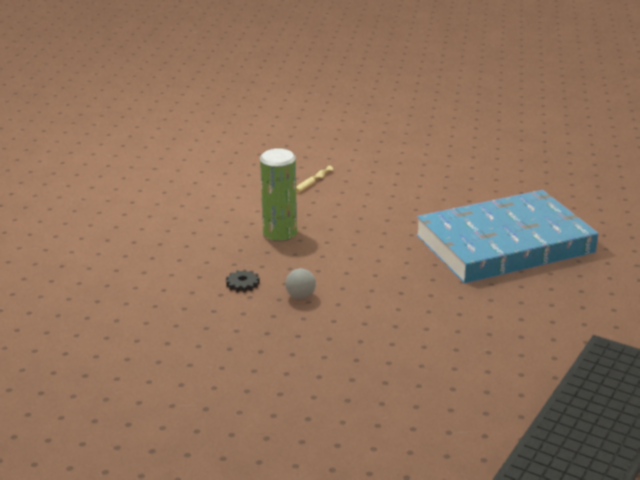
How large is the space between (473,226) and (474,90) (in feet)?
2.032

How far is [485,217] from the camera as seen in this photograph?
5.413 feet

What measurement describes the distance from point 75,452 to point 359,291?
47.4 cm

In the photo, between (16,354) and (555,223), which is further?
(555,223)

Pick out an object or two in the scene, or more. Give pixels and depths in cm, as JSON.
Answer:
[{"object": "can", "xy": [278, 194], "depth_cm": 161.2}]

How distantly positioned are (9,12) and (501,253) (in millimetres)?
1571

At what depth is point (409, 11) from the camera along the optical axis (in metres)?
2.607

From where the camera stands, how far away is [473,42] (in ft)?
7.927

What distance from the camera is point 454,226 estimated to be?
1627 mm

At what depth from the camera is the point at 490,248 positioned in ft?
5.150

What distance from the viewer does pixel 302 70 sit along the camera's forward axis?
227.6 centimetres

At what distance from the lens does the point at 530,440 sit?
4.035 ft

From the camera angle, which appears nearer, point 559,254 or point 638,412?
point 638,412

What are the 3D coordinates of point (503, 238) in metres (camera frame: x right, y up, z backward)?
(0.268, 0.002, -1.594)

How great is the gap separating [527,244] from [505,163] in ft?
1.108

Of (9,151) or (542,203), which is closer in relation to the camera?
(542,203)

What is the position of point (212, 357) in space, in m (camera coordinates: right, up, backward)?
(-0.138, -0.151, -1.401)

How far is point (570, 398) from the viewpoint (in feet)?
4.249
